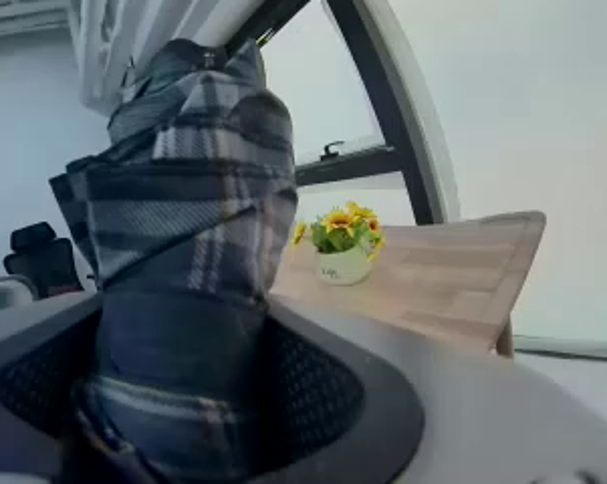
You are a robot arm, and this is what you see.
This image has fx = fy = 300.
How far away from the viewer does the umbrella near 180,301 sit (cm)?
8.3 cm
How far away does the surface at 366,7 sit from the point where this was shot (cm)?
96.6 cm
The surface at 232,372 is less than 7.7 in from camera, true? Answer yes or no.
yes
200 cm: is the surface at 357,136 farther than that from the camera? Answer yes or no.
no
